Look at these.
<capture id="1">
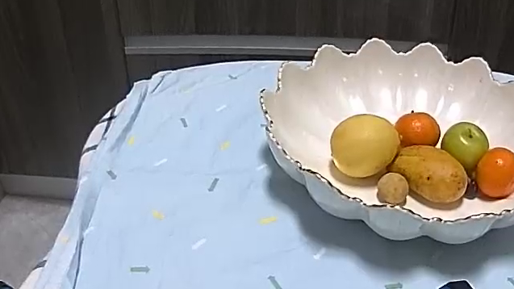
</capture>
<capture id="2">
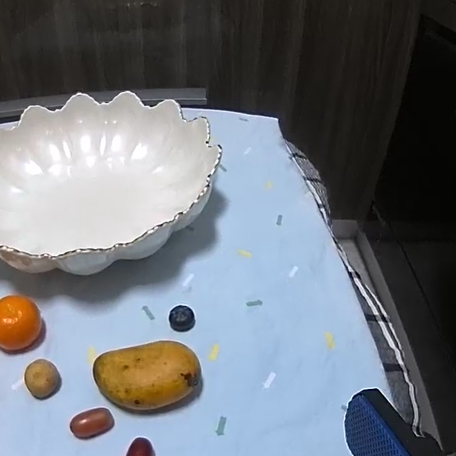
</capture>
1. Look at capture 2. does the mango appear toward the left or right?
left
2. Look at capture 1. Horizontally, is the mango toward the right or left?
right
